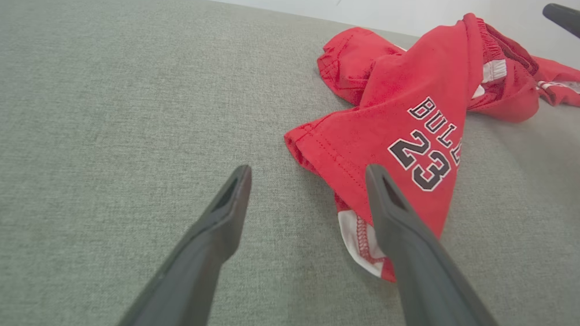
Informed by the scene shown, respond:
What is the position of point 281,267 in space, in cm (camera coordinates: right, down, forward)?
(-0.4, 5.8, 15.3)

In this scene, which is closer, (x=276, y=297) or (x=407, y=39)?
(x=276, y=297)

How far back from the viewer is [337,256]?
162 mm

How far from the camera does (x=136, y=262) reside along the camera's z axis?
14.1 centimetres

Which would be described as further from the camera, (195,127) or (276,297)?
(195,127)

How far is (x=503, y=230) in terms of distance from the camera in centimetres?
19.5

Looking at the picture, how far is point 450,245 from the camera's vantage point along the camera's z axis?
18.0cm

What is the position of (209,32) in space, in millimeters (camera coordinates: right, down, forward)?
(-84, -138, 295)

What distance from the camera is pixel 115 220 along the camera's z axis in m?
0.151

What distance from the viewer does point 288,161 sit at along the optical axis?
7.63 inches

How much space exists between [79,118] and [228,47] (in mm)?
146

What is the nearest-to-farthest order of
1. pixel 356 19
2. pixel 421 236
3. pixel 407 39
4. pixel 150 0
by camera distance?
pixel 421 236 → pixel 150 0 → pixel 407 39 → pixel 356 19

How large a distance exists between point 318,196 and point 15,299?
0.159 meters

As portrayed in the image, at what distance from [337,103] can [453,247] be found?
0.144 metres

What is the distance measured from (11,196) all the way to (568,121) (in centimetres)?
54.7

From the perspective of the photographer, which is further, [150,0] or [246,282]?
[150,0]

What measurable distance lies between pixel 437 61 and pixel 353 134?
0.110 m

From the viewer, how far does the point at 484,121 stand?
276 millimetres

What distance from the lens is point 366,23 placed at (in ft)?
2.087

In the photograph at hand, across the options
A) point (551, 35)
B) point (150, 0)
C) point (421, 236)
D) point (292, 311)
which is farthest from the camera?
point (551, 35)

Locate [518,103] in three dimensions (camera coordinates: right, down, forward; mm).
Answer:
(229, -60, 261)

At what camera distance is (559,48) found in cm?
72.8

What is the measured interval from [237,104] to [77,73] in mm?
121
